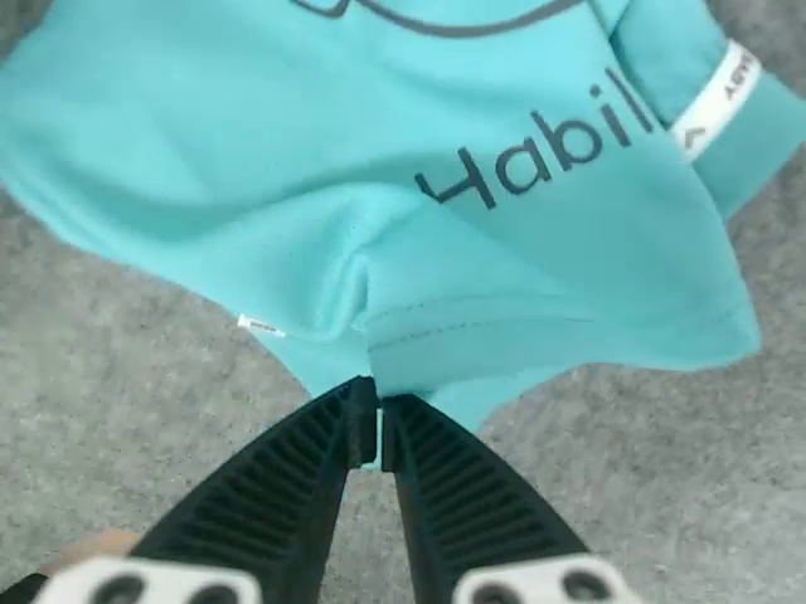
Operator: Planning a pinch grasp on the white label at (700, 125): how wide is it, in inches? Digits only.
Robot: 0.4
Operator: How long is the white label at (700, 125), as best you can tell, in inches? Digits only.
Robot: 1.2
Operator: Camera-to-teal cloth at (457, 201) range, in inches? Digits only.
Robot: 5.8
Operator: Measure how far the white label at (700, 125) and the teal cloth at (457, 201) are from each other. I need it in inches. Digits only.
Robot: 2.6
